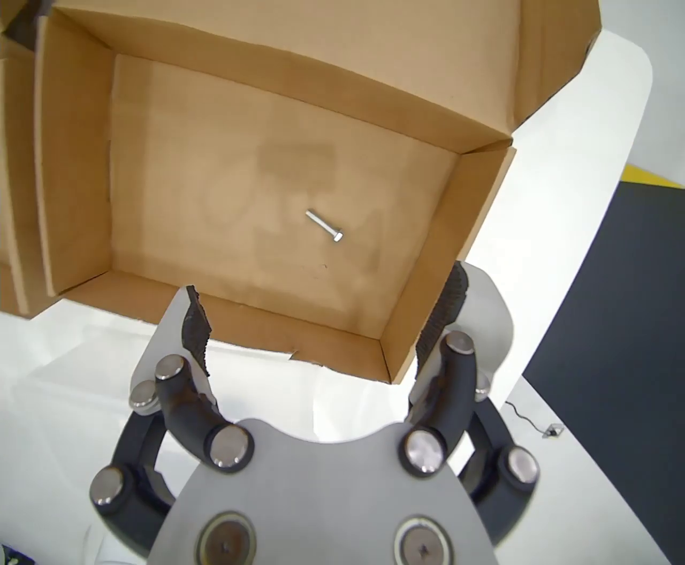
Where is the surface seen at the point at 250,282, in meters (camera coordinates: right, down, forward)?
(-0.081, 0.008, 0.270)

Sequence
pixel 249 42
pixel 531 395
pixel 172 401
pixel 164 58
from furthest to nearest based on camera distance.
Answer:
pixel 531 395 > pixel 164 58 > pixel 249 42 > pixel 172 401

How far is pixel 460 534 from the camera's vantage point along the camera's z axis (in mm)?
44

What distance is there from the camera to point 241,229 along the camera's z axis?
0.249 m

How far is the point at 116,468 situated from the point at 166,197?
237 millimetres

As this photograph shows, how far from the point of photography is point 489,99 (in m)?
0.151

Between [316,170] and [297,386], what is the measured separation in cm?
25.6

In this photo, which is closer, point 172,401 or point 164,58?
point 172,401

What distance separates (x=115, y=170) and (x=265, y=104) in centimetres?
15.3

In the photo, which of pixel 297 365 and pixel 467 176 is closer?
pixel 467 176

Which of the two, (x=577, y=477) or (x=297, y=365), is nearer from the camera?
(x=297, y=365)

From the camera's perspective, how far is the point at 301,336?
0.841 ft

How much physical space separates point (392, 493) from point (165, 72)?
0.976 feet

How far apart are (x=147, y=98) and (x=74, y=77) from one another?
0.164ft

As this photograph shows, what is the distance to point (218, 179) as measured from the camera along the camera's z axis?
23.2cm

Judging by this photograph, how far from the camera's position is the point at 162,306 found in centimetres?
23.7

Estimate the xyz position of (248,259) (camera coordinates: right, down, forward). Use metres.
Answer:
(-0.081, -0.015, 0.261)

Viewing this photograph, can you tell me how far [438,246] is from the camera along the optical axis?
0.214 m

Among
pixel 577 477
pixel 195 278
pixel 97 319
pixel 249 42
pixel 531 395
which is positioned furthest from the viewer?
pixel 577 477

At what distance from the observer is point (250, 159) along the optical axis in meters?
0.224

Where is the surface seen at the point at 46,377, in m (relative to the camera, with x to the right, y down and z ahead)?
(-0.389, 0.142, 0.334)

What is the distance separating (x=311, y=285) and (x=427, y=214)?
13.3 cm

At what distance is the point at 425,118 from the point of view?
0.171 metres
